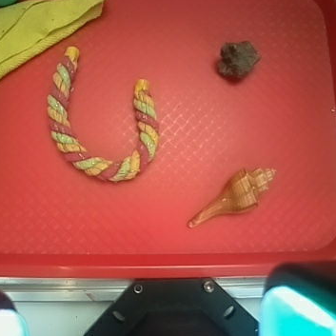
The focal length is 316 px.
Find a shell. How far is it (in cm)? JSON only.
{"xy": [236, 195], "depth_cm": 26.0}
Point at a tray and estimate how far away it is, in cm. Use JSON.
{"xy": [145, 259], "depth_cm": 27.0}
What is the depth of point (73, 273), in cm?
26.2
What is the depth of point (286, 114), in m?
0.291
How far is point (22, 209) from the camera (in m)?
0.277
